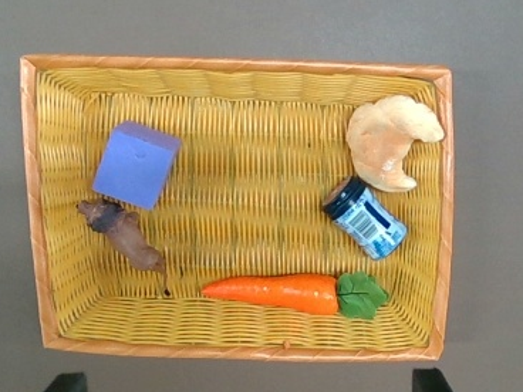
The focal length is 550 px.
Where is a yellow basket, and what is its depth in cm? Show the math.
Position in the image: (259, 125)
Edges: (29, 203), (451, 214)
Size in the image = sqrt((451 - 29)^2 + (214 - 203)^2) = 422 px
True size ≈ 39.6 cm
Depth = focal length * true size / size in the image = 550 * 39.6 / 422 = 51.6 cm
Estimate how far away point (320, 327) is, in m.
0.562
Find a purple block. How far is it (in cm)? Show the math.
Position in the image: (138, 155)
Edges: (123, 200), (149, 128)
Size in the image = sqrt((149 - 123)^2 + (200 - 128)^2) = 77 px
True size ≈ 7.4 cm
Depth = focal length * true size / size in the image = 550 * 7.4 / 77 = 52.9 cm
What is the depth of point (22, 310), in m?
0.595
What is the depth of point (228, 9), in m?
0.554
